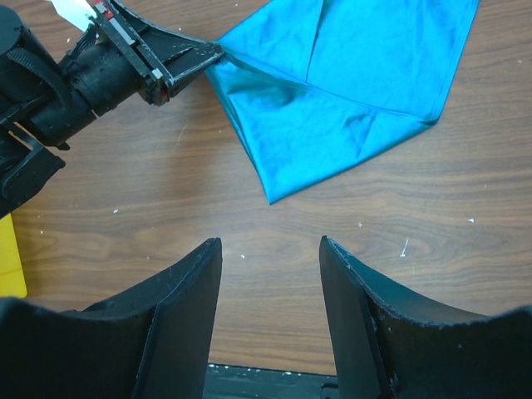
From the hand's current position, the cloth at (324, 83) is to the right.
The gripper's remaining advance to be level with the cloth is 30.1 cm.
